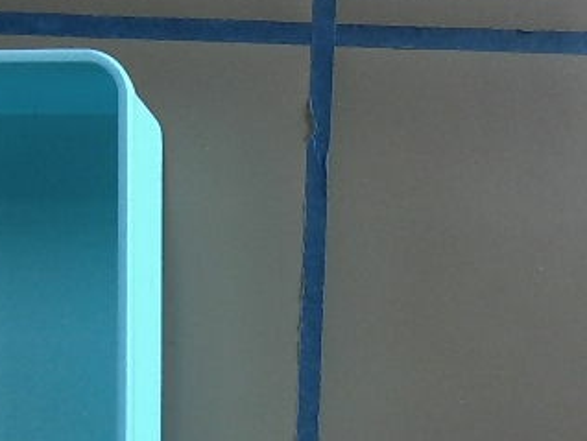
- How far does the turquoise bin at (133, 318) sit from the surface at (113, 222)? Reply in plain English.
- Measured point to point, the surface at (113, 222) and the turquoise bin at (133, 318) are 86 mm apart.
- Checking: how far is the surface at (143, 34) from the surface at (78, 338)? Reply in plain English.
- The surface at (143, 34) and the surface at (78, 338) are 140 mm apart.
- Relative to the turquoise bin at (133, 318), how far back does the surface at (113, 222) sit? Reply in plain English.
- The extra depth of the surface at (113, 222) over the turquoise bin at (133, 318) is 75 mm.
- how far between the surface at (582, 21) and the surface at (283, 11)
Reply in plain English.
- The real-world distance between the surface at (582, 21) and the surface at (283, 11) is approximately 135 mm.
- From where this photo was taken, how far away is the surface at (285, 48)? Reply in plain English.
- Seen from the camera, the surface at (285, 48) lies at a depth of 385 mm.
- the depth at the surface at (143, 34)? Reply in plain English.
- The surface at (143, 34) has a depth from the camera of 387 mm.
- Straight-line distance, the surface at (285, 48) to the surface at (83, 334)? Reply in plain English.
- The Euclidean distance from the surface at (285, 48) to the surface at (83, 334) measures 156 mm.
